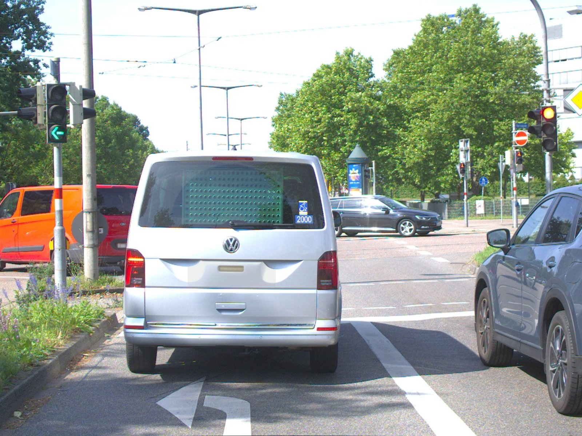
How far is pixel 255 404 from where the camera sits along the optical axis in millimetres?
9345

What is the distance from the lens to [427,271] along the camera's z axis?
25984mm

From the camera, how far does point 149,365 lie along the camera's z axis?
10.2m

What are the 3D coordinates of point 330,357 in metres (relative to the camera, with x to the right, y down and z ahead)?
(0.33, 1.16, 10.40)

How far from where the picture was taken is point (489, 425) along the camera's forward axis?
856cm

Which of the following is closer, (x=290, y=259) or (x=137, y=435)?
(x=137, y=435)

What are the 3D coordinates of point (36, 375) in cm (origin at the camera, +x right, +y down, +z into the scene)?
(-198, 122, 966)

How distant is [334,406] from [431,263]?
741 inches

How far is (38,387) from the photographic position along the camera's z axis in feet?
31.1

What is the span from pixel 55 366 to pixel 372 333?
480cm

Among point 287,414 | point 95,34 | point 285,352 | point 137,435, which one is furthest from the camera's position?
point 95,34

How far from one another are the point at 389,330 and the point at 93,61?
7828mm

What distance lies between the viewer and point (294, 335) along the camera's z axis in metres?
9.89

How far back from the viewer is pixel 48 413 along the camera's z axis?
889cm

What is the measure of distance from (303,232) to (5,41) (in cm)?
6204

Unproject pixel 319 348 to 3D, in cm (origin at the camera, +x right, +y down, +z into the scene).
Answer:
(22, 102, 978)

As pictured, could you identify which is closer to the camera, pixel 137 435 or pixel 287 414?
pixel 137 435

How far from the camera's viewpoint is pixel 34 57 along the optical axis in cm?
7078

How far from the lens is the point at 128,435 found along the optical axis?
26.3 feet

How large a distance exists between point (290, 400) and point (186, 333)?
1029 mm

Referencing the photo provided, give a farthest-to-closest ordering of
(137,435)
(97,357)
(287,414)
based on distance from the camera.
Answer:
(97,357), (287,414), (137,435)

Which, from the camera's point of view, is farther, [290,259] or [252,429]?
[290,259]

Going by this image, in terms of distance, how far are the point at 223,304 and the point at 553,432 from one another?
2.82 meters
